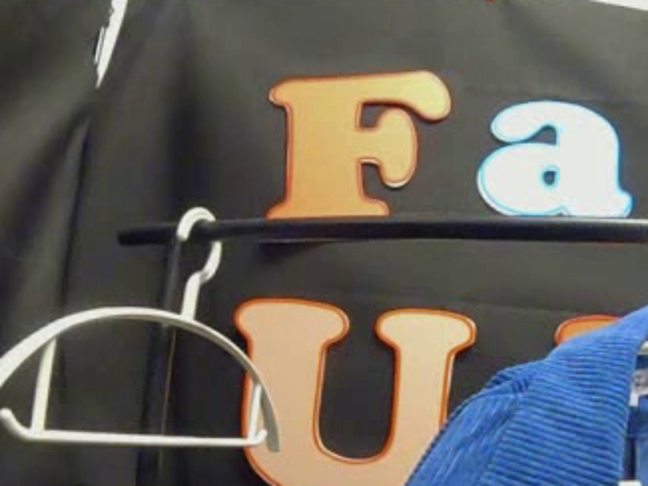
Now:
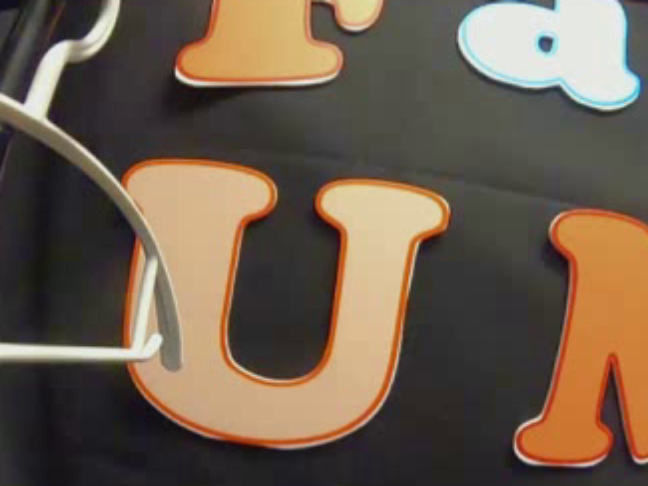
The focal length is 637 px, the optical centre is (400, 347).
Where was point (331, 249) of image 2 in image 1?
[390, 363]
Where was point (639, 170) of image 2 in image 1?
[632, 275]
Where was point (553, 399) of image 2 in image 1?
hidden
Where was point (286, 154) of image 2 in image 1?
[352, 292]
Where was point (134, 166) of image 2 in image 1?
[241, 305]
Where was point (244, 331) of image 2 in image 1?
[329, 425]
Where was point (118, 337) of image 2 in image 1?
[237, 430]
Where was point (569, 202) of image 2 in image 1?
[571, 311]
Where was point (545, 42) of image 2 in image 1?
[549, 176]
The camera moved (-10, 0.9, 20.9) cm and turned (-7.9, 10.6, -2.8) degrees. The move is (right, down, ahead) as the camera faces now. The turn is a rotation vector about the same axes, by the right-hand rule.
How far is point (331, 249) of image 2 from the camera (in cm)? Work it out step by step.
Same point in image 1: (390, 363)
Lens distortion: too large to triangulate
Depth ≈ 61.9 cm
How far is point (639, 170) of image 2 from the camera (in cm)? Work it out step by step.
Same point in image 1: (632, 275)
Lens distortion: too large to triangulate
Depth ≈ 67.5 cm
